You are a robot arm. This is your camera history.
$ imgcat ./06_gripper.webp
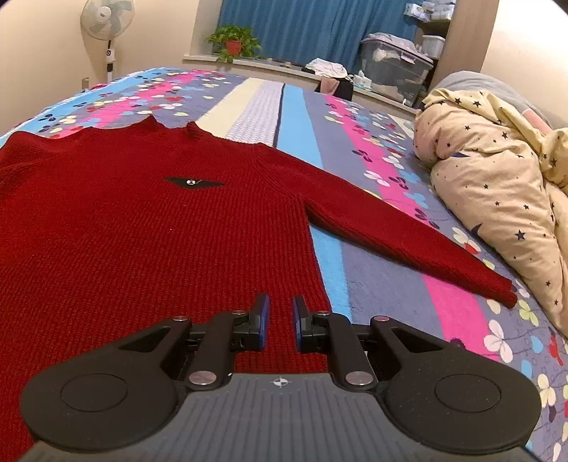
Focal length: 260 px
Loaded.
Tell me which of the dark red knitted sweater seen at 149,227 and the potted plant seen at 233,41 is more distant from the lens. potted plant
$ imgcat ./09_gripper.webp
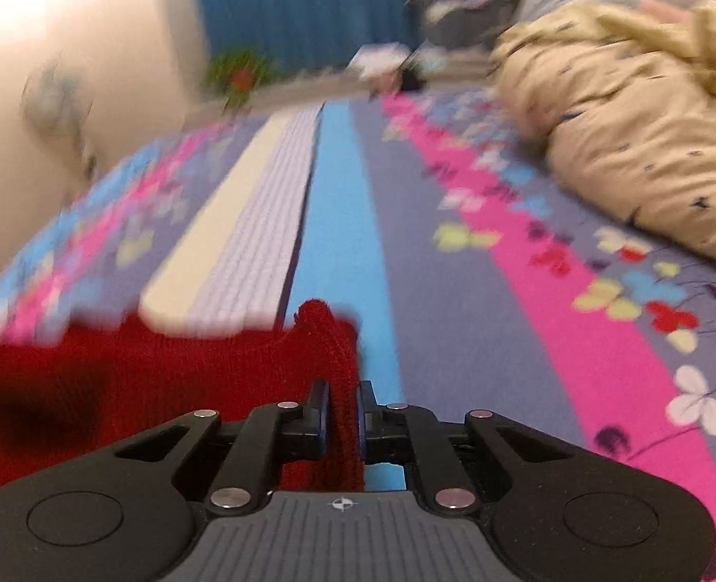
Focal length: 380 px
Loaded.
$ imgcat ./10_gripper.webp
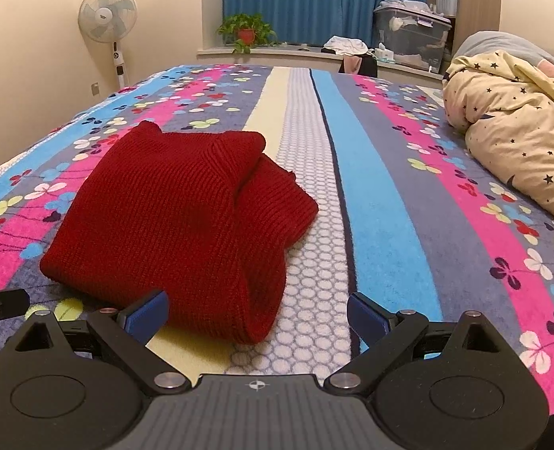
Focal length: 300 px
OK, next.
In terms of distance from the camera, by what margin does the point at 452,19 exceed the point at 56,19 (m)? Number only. 0.454
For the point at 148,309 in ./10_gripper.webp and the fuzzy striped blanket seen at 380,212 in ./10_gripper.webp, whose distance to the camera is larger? fuzzy striped blanket seen at 380,212 in ./10_gripper.webp
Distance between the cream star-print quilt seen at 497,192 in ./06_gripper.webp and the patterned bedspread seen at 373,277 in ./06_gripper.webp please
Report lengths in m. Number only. 0.402
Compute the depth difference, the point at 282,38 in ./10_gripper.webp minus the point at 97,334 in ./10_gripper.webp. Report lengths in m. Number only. 2.224
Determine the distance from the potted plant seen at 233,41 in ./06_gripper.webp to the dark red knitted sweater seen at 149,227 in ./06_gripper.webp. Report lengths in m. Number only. 2.054
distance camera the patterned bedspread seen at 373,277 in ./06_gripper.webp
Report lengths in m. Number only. 0.303
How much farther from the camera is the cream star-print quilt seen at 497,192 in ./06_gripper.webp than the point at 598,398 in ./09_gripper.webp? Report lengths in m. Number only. 0.183
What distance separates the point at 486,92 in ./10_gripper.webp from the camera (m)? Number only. 0.587
